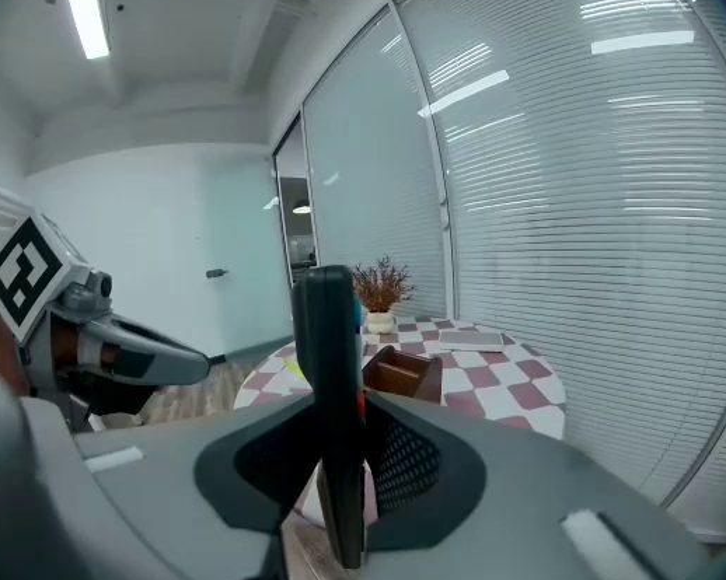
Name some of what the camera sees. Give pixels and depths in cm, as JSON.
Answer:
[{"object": "remote control", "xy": [325, 345], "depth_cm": 7.5}]

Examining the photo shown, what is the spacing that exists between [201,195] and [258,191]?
2.097 feet

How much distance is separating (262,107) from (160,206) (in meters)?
1.76

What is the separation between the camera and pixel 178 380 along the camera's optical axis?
0.12 metres

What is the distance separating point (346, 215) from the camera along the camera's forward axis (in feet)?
4.10

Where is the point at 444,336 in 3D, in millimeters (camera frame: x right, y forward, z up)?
(252, 622, -143)

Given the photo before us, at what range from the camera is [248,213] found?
6.863 feet

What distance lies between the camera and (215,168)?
1.82m

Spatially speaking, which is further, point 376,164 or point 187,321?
point 187,321

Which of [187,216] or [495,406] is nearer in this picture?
[495,406]

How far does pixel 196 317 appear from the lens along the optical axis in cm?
183.5

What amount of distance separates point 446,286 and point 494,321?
0.22m

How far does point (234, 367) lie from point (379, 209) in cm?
210.6

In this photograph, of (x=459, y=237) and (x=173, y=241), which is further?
(x=173, y=241)

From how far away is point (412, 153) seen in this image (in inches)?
31.88

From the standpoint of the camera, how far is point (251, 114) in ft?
6.44

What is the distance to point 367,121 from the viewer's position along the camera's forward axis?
0.95 meters

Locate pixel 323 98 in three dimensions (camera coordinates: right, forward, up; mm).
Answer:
(-268, 1209, 1392)
